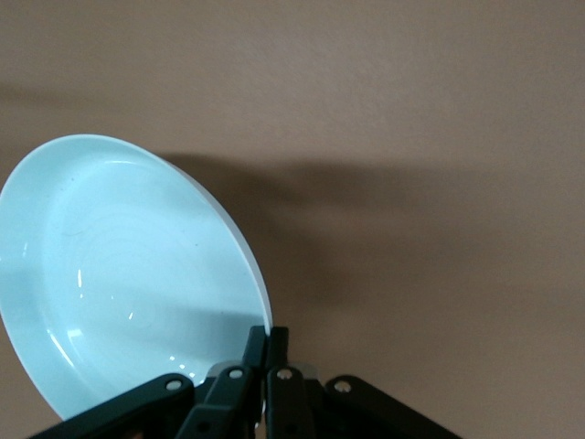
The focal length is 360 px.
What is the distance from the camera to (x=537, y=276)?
0.257 metres

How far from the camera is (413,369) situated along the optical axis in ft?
0.928

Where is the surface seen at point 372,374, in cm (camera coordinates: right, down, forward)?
(6.3, 12.5, 28.6)

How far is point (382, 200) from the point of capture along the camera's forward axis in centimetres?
25.0

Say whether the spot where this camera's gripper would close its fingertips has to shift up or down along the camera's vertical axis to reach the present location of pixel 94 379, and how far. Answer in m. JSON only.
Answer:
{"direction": "down", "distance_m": 0.033}

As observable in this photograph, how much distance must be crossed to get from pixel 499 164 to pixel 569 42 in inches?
3.20

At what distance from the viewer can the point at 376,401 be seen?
10.3cm

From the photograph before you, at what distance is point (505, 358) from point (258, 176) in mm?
237

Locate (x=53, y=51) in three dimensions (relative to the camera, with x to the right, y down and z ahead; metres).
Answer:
(-0.165, -0.116, 0.240)

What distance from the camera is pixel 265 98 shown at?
0.781 ft

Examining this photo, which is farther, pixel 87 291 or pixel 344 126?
pixel 344 126

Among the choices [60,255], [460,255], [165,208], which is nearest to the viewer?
[165,208]

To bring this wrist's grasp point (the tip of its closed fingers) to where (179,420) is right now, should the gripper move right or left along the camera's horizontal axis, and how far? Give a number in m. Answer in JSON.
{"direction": "left", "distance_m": 0.024}

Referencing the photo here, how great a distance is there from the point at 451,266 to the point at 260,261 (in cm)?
14.1

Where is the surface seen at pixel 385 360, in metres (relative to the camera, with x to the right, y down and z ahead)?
(0.072, 0.112, 0.282)

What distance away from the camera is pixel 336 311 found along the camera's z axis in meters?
0.274

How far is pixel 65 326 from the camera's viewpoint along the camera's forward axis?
207mm

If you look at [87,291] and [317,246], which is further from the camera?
[317,246]

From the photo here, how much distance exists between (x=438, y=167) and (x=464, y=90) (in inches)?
2.05

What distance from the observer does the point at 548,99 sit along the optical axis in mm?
227

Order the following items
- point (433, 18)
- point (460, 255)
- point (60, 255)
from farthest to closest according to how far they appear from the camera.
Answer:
point (460, 255) > point (433, 18) > point (60, 255)

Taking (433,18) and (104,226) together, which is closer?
(104,226)

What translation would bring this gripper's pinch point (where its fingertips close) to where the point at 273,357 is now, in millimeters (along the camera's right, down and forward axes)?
(3, -9, -33)

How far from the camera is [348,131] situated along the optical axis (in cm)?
24.0

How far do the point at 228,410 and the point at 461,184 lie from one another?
214mm

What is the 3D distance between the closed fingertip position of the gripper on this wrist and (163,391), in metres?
0.065

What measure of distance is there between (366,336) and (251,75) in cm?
21.0
